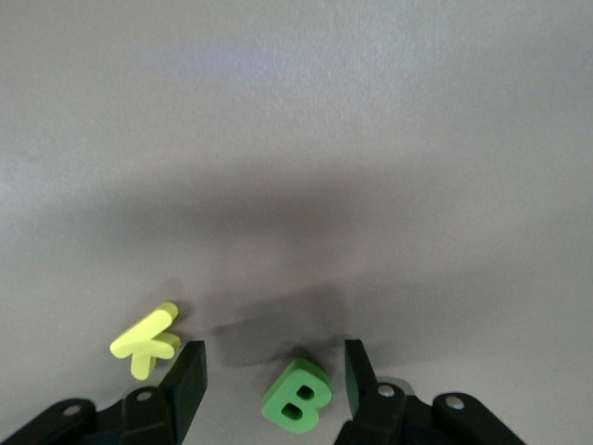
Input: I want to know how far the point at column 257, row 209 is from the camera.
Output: Roughly 0.139 m
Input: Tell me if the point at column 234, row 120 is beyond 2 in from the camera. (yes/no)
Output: Yes
